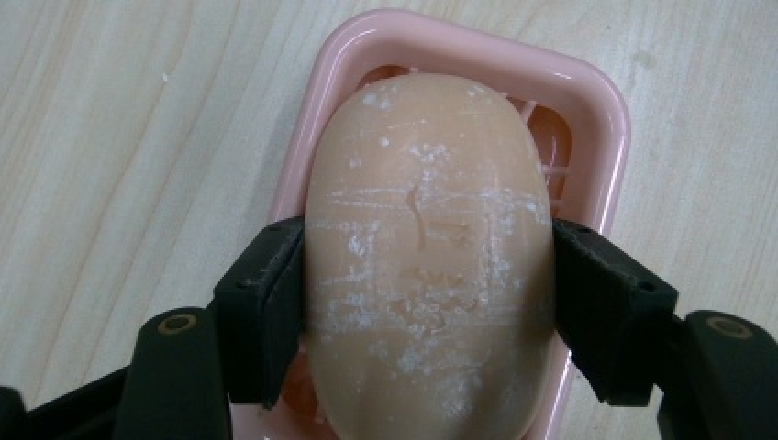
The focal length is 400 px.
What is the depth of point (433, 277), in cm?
7.4
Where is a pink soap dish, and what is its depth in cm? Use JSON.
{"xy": [389, 43], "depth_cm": 10.7}
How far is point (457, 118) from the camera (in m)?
0.081
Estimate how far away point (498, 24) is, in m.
0.136
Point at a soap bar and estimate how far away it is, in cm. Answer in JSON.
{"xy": [430, 242], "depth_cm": 7.5}
